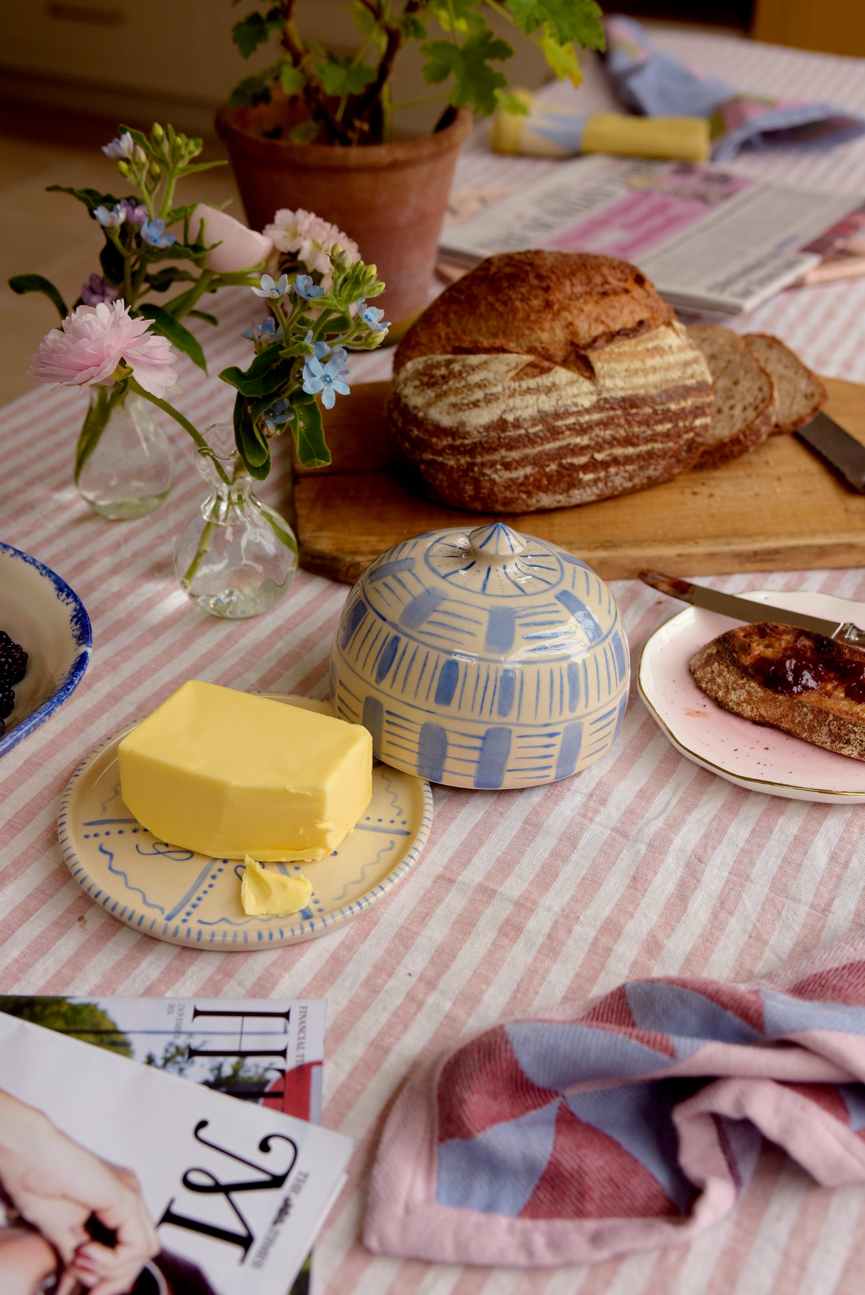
> Estimate, in the real 3D scene, the distance from the small pat of butter at column 245, row 774 to the clear glass bud vase at column 234, row 540. Roughly is fine.
8in
> In the real world, how wide is the sourdough loaf at column 546, row 386? Roughly is fine.
8in
> What is the real-world size of the small pat of butter at column 245, row 774 at its longest? Roughly is fine.
4in
> The terracotta plant pot and the blue and white dome lid: which of them is farther from the lens?
The terracotta plant pot
